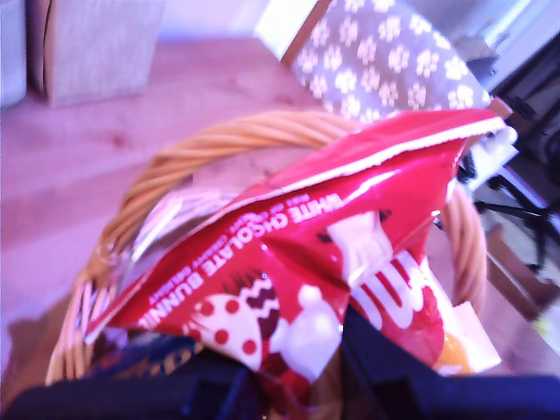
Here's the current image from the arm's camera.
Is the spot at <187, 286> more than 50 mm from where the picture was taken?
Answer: Yes
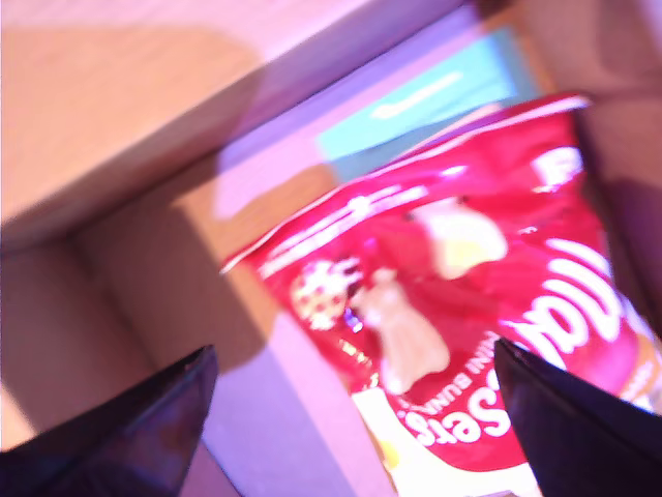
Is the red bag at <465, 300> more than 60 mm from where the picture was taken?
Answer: Yes
